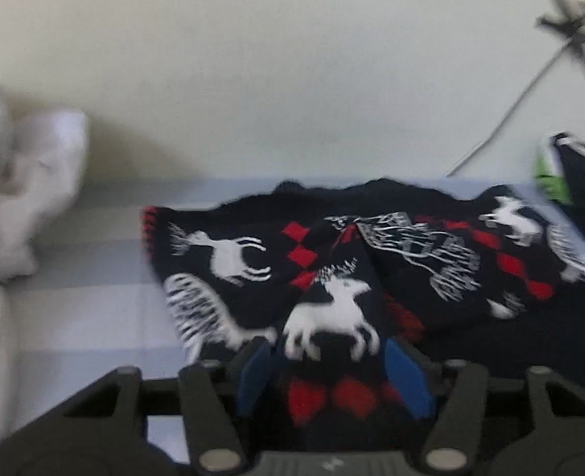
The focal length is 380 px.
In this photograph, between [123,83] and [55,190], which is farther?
[123,83]

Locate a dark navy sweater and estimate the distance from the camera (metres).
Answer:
[451, 273], 0.281 metres

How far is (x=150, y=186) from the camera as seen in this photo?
0.417 metres

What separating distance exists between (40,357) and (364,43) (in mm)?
416

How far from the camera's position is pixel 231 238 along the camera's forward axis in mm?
307

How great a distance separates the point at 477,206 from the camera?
15.04 inches

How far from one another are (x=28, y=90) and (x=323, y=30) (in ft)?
1.083

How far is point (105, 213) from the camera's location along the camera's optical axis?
0.354 meters

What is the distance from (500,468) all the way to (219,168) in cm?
42.7

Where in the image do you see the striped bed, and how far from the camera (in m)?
[81,314], 0.242 m

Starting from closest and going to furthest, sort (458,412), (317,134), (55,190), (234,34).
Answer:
1. (458,412)
2. (55,190)
3. (234,34)
4. (317,134)

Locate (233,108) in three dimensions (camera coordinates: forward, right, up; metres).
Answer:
(0.400, -0.065, 0.140)

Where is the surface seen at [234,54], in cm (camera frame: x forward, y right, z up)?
(36.1, -6.2, 18.8)

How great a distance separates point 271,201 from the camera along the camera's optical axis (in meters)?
0.360

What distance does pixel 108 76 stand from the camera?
0.343 m

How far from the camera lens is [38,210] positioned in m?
0.261

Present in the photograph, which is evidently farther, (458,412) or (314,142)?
(314,142)

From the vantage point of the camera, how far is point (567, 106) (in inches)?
18.30

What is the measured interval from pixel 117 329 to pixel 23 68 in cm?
30.8
